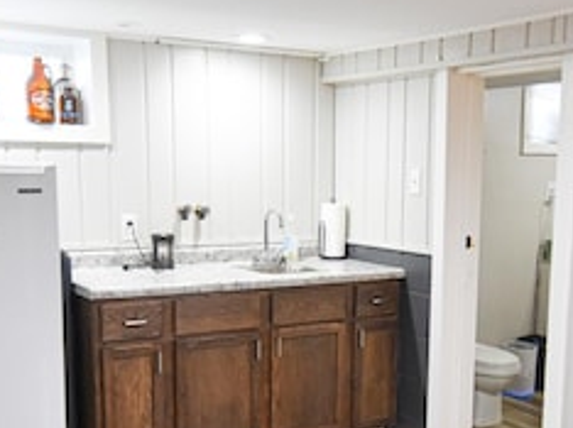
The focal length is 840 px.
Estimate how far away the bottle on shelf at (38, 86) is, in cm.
372.4
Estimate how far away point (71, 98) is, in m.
3.81
